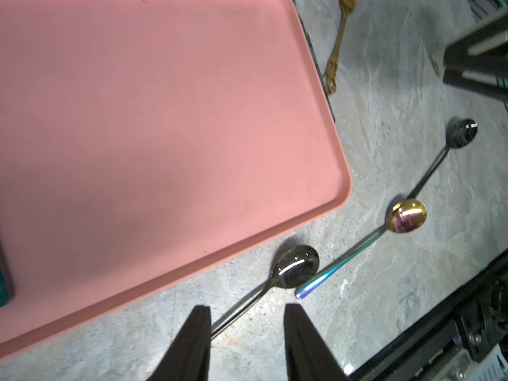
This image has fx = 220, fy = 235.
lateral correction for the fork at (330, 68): right
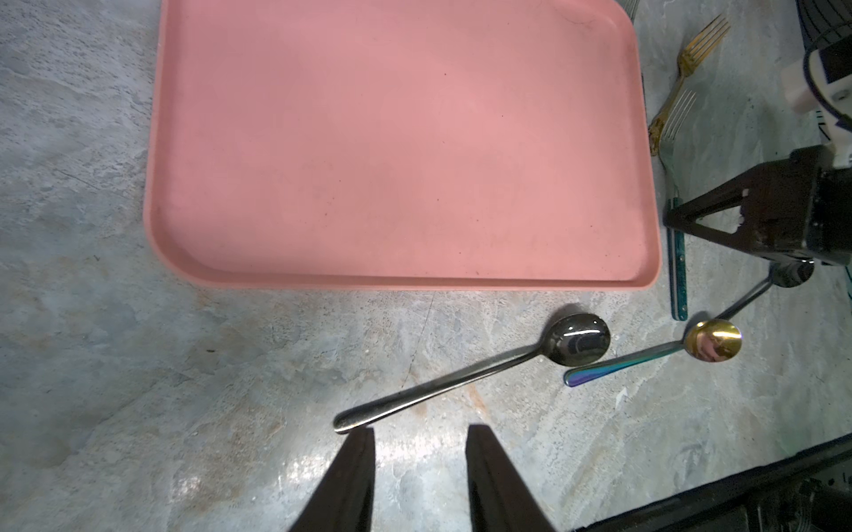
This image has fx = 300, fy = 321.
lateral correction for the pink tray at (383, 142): left
